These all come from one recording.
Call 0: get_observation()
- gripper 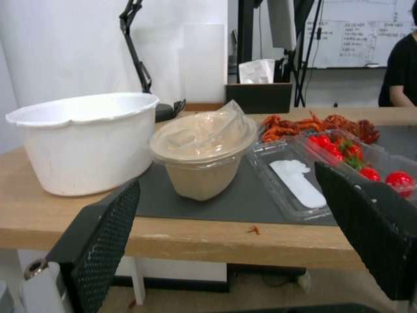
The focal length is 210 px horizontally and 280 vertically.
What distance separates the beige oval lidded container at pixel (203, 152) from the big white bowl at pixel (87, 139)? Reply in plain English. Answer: Measured in 3D, the distance from the beige oval lidded container at pixel (203, 152) to the big white bowl at pixel (87, 139) is 169 mm.
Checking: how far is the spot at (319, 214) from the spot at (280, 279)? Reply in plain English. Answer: The 3D distance between the spot at (319, 214) and the spot at (280, 279) comes to 1076 mm.
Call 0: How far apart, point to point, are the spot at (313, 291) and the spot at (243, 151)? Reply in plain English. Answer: Taking depth into account, the spot at (313, 291) and the spot at (243, 151) are 1137 mm apart.
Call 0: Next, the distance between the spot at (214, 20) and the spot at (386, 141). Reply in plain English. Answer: The spot at (214, 20) and the spot at (386, 141) are 612 mm apart.
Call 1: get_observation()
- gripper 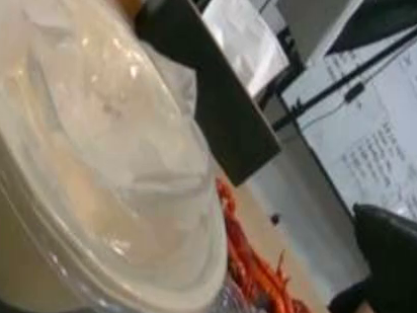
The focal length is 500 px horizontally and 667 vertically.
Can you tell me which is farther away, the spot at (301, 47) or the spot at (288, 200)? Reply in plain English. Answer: Of the spot at (301, 47) and the spot at (288, 200), the more remote from the camera is the spot at (288, 200).
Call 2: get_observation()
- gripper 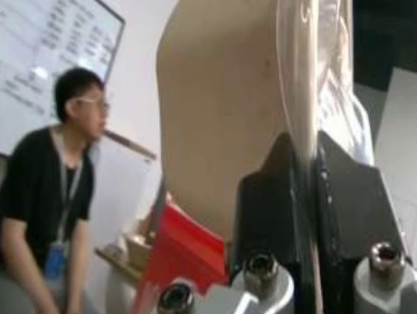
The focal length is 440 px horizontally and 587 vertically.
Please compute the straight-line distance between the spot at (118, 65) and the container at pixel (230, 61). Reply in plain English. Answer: The spot at (118, 65) and the container at pixel (230, 61) sit about 3318 mm from each other.
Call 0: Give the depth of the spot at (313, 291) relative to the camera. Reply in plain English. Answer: Seen from the camera, the spot at (313, 291) lies at a depth of 1129 mm.
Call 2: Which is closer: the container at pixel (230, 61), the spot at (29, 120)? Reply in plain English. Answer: Of the container at pixel (230, 61) and the spot at (29, 120), nearest the camera position is the container at pixel (230, 61).
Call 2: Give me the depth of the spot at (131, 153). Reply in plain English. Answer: Seen from the camera, the spot at (131, 153) lies at a depth of 3608 mm.
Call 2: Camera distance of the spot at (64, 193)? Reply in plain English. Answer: The spot at (64, 193) appears at a camera distance of 2148 mm.
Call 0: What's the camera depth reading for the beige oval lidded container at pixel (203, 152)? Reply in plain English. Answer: The estimated depth of the beige oval lidded container at pixel (203, 152) from the camera is 261 mm.
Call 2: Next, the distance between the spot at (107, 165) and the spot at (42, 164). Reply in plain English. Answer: The actual distance between the spot at (107, 165) and the spot at (42, 164) is close to 1412 mm.
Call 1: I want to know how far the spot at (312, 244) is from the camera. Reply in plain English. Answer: The range from the camera to the spot at (312, 244) is 3235 mm.
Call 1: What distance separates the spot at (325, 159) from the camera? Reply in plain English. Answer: The distance from the camera to the spot at (325, 159) comes out to 2905 mm.
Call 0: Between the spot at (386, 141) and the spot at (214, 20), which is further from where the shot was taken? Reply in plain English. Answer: Between the spot at (214, 20) and the spot at (386, 141), the more distant from the lens is the spot at (214, 20).
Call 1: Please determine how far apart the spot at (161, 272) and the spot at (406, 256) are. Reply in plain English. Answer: From the spot at (161, 272) to the spot at (406, 256) it is 122 mm.
